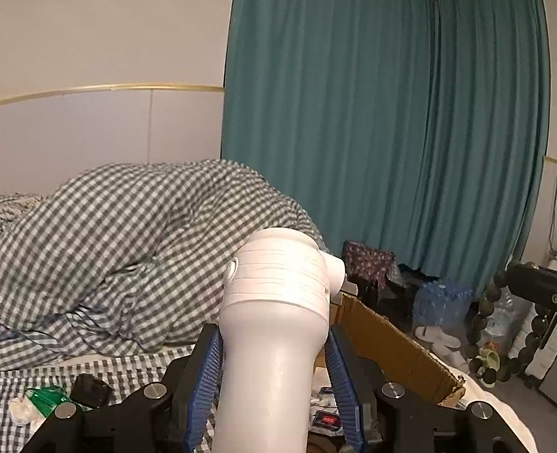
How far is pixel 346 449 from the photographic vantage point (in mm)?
312

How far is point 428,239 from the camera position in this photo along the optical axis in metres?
2.243

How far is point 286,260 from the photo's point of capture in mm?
108

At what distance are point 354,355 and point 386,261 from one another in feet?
6.898

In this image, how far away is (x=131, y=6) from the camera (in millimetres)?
972

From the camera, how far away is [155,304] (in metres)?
0.501

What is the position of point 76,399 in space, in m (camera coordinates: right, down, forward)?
(-0.322, 0.266, 0.357)

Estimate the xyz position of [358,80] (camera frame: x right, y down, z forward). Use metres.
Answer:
(0.481, -0.891, 1.682)

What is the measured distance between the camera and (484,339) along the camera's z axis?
1398 mm

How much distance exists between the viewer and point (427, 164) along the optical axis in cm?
212.9

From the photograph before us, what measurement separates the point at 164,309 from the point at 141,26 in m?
1.205

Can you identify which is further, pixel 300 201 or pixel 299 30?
pixel 300 201

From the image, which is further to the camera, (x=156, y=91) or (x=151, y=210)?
(x=156, y=91)

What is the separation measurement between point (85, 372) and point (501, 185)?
7.452 feet

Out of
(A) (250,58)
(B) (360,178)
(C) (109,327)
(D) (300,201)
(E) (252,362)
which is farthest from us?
(B) (360,178)

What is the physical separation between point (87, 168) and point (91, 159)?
0.128 feet

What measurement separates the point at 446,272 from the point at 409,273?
12.27 inches

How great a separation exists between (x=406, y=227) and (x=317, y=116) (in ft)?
3.826

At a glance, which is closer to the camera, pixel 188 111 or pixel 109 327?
pixel 109 327

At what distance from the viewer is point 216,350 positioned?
0.319ft

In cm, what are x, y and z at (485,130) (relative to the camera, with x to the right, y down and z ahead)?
(142.0, -69.0, 171.0)

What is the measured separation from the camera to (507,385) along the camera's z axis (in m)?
1.126

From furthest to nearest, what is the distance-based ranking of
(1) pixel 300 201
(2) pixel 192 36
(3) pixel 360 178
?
(3) pixel 360 178, (1) pixel 300 201, (2) pixel 192 36
